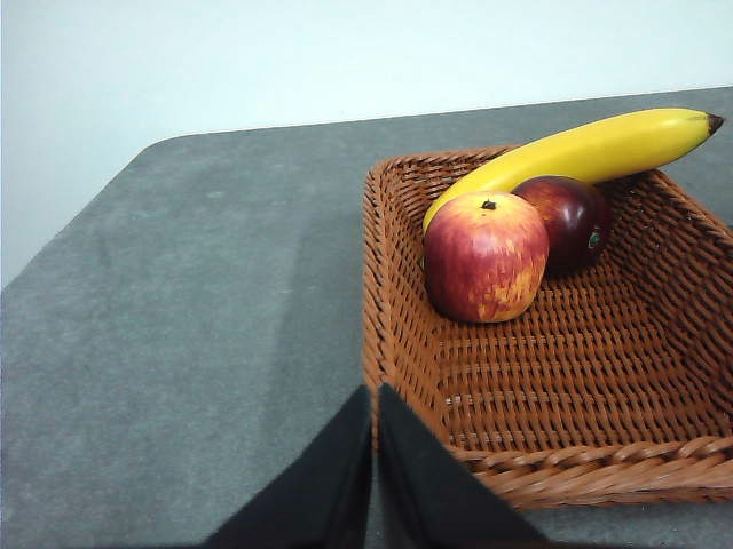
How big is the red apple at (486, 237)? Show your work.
Actual size ~ 7.3 cm
Endpoints: (486, 192), (486, 321)
Apparent size = 321 - 192 = 129 px
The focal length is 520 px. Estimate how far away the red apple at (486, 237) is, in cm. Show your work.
Depth = focal length * actual size / apparent size = 520 * 7.3 / 129 = 29.4 cm
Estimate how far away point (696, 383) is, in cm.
26.1
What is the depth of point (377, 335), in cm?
23.0
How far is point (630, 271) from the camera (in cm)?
33.7
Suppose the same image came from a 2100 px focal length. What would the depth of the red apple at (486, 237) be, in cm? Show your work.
Depth = focal length * actual size / apparent size = 2100 * 7.3 / 129 = 118.8 cm
